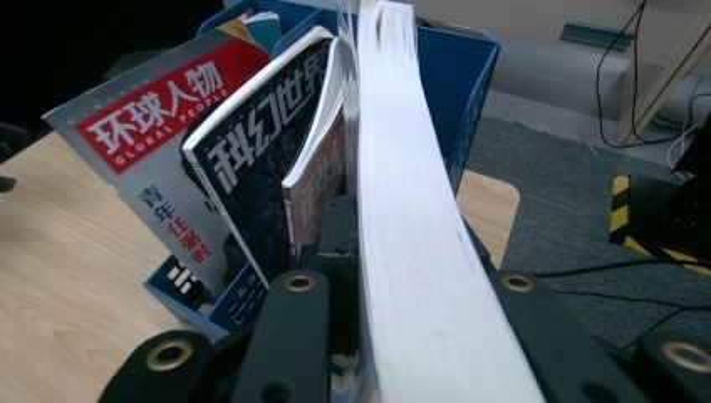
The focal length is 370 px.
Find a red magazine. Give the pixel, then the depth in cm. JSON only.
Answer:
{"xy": [143, 133], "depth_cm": 31.8}

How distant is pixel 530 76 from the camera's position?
1.735 meters

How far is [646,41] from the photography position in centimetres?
119.0

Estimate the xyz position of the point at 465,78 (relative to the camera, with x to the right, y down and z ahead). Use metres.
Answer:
(0.099, -0.109, 0.322)

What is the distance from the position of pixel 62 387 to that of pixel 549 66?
81.66 inches

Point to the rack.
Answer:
(468, 76)

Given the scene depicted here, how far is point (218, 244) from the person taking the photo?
15.28 inches

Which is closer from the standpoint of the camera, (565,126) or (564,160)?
(564,160)

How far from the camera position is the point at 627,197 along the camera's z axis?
1247 mm

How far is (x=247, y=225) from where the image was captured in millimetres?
312

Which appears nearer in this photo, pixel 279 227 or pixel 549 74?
pixel 279 227

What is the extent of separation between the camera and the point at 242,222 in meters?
0.304

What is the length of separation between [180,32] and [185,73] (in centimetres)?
154.1

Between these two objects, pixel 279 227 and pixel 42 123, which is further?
pixel 42 123

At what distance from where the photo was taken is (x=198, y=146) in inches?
9.44

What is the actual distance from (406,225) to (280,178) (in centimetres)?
28.3

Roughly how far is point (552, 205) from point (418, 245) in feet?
4.496

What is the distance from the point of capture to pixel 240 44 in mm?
351

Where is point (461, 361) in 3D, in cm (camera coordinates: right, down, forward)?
(1.7, 2.5, 5.7)
